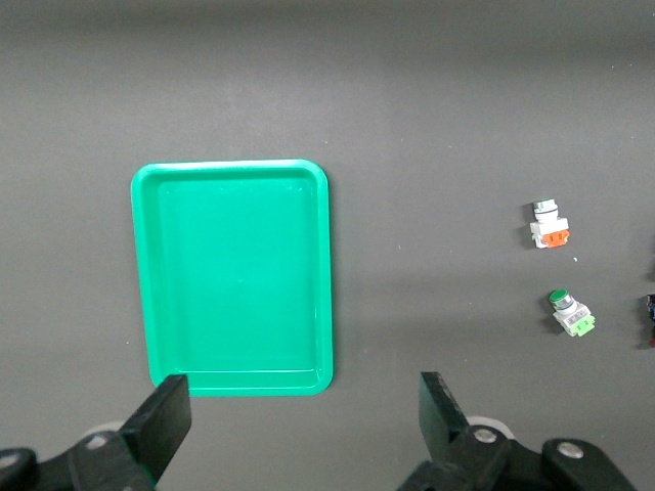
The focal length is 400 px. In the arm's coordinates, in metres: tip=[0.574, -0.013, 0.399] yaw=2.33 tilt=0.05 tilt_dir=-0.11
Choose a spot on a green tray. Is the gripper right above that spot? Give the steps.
Green tray: pixel (233, 276)
Spot straight below the gripper: (334, 260)
Error right in the image ~ -0.144 m
Error up in the image ~ -0.021 m
Image right, in the arm's axes = (cos(yaw), sin(yaw)) = (cos(2.33), sin(2.33)) = (-0.688, 0.725)
Image up, in the arm's axes = (-sin(yaw), cos(yaw)) = (-0.725, -0.688)
Move = error right * image right + error up * image up = -0.144 * (-0.688, 0.725) + (-0.021) * (-0.725, -0.688) = (0.114, -0.090) m
Goal = tip + move = (0.574, -0.013) + (0.114, -0.090) = (0.688, -0.103) m
Length of the move = sqrt(0.114**2 + (-0.090)**2) = 0.145 m
Lined up (within 0.02 m)? 0.145 >= 0.02, so no
